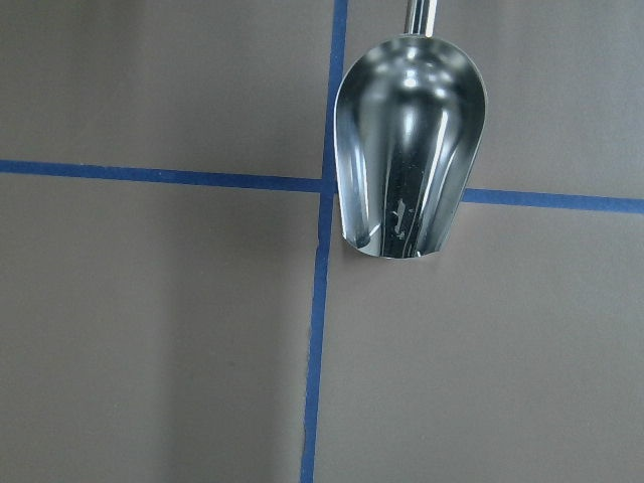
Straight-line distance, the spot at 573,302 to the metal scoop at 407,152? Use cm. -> 16.4 centimetres.
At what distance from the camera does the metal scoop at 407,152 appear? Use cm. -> 31.8 centimetres.
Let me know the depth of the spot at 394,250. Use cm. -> 33.3 centimetres.
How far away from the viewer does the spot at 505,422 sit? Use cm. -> 34.4 centimetres.
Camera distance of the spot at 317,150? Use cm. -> 34.5 centimetres.
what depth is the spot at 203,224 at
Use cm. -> 35.2 centimetres.
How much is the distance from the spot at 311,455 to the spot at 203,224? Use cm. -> 19.3 centimetres.
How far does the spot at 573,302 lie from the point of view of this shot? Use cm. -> 33.8 centimetres.
